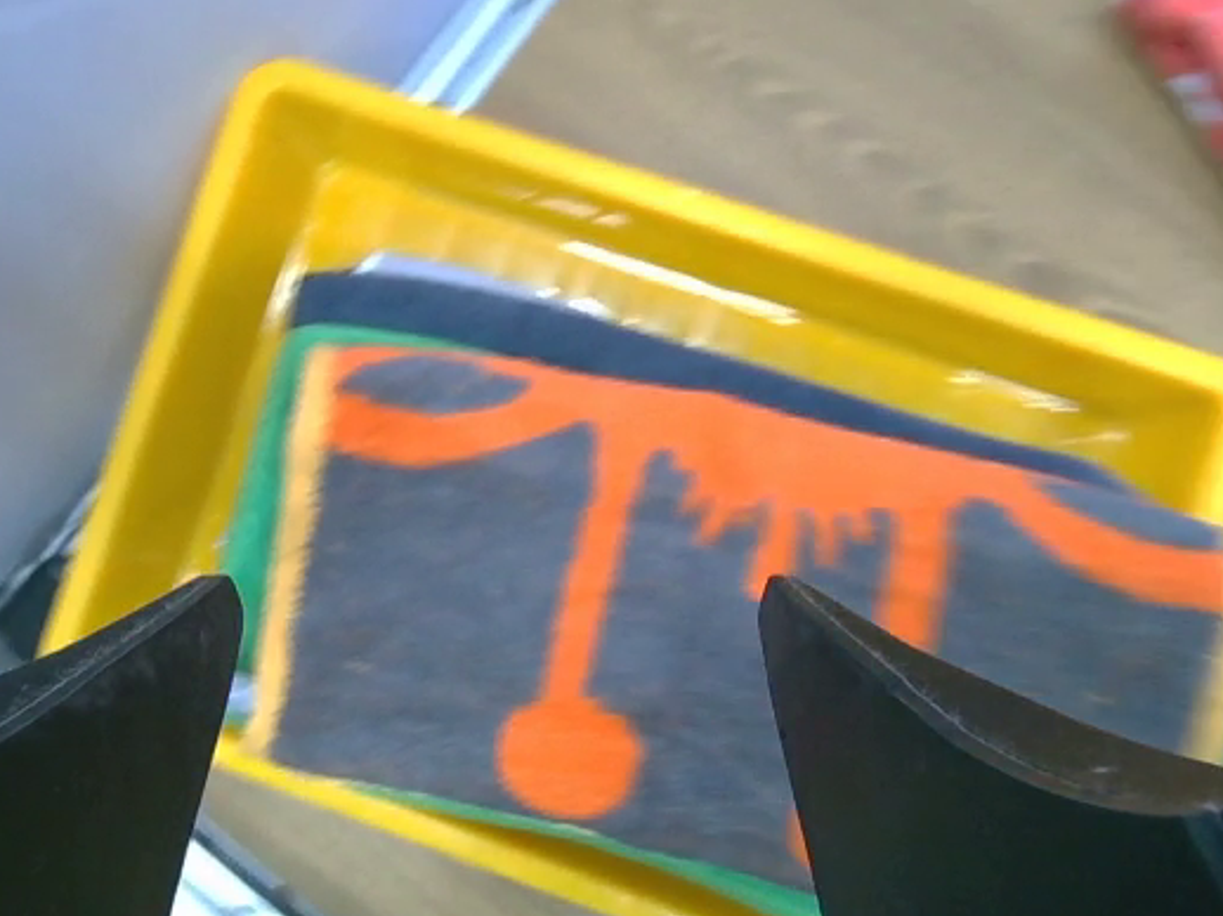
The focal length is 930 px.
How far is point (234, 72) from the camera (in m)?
0.332
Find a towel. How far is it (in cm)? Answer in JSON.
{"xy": [527, 551], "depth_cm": 26.2}
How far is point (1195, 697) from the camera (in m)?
0.221
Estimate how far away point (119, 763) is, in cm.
10.6
